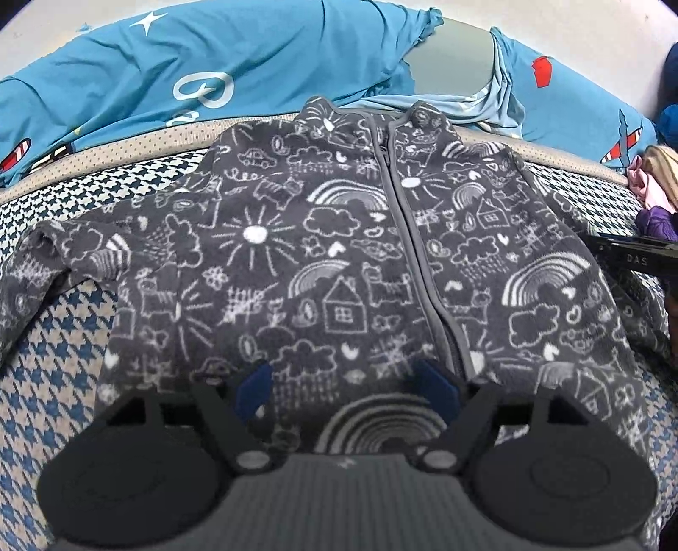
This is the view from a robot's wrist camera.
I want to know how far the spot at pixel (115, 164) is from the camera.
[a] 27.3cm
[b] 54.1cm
[a]
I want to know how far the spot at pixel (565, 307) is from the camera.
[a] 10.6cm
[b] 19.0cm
[b]
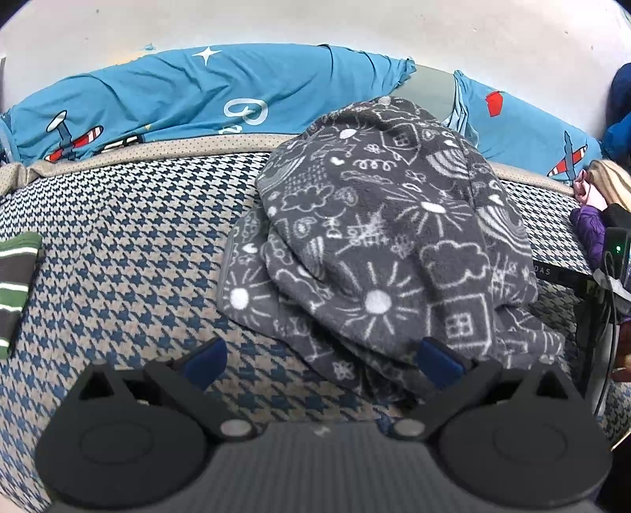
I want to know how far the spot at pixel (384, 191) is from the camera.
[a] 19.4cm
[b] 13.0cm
[a]
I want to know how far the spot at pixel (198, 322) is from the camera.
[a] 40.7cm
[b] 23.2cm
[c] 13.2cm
[b]
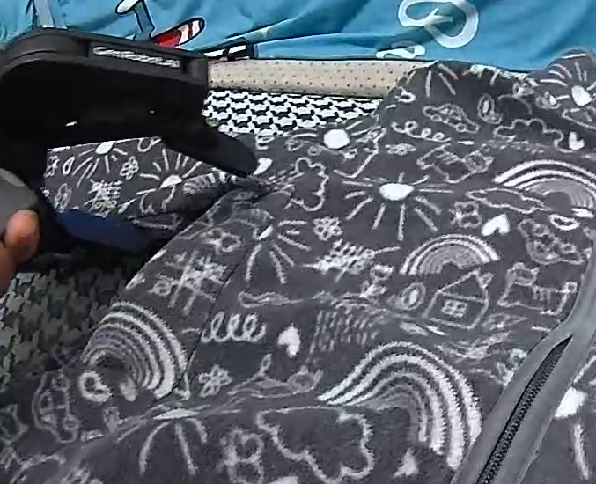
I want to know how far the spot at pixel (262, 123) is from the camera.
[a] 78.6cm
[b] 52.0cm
[b]
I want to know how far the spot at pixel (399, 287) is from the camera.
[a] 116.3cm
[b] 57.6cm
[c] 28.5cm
[c]
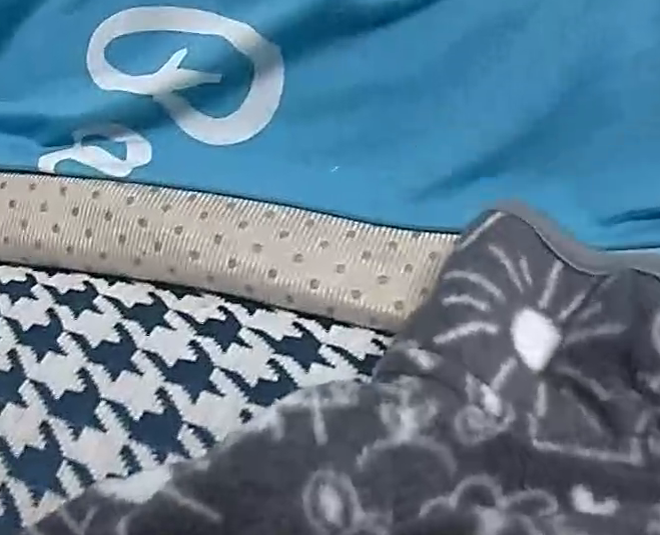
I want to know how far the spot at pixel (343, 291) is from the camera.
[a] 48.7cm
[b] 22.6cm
[b]
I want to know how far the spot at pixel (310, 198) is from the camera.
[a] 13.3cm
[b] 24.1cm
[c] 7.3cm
[b]
